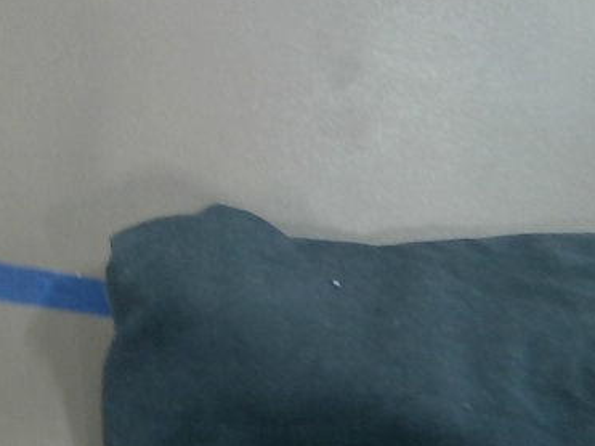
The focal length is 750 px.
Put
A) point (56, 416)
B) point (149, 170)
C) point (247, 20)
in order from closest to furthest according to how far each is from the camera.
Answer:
point (56, 416) → point (149, 170) → point (247, 20)

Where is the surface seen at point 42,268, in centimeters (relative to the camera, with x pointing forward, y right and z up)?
(20.2, -6.8, -1.2)

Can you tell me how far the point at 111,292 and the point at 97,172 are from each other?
0.035 meters

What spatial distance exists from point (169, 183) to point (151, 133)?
0.051 feet

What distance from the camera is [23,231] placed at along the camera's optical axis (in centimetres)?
20.2

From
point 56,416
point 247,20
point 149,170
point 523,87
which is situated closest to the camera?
point 56,416

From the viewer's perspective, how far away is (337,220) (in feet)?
0.770

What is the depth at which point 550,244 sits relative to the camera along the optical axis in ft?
0.845

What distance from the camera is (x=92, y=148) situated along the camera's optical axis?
0.213m

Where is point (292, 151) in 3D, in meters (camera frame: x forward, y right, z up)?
(0.234, -0.001, 0.022)

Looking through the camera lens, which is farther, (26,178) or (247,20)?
(247,20)

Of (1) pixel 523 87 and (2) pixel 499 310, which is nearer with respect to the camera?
(2) pixel 499 310

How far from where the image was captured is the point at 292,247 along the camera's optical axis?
221mm

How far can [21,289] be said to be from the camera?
19.8 cm

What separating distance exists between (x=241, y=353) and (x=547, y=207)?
12.8 cm

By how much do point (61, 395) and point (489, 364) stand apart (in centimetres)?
12.8

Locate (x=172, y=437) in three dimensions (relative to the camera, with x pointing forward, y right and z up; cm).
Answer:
(19.7, -3.3, -5.7)

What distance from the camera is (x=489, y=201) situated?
0.255m

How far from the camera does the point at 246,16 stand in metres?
0.238

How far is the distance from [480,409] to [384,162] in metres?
0.084

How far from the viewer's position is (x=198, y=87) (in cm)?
22.7

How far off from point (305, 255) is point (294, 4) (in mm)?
84

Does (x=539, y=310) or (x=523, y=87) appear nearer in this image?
(x=539, y=310)
